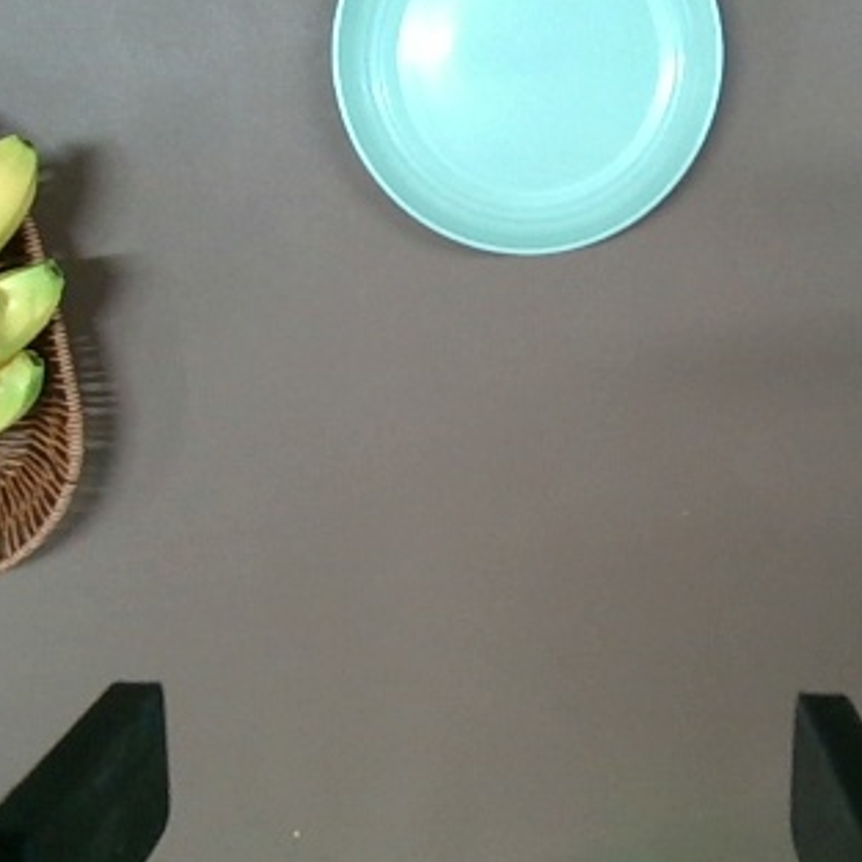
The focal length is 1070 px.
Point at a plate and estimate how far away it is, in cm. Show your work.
Pixel: (530, 28)
Opposite edges: (334, 52), (722, 52)
Size in pixels = 722 - 334 = 388 px
Physical size ≈ 19.9 cm
Depth = focal length * physical size / size in pixels = 1070 * 19.9 / 388 = 54.9 cm
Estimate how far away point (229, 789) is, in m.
0.665
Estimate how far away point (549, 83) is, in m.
0.566
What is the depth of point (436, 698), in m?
0.653
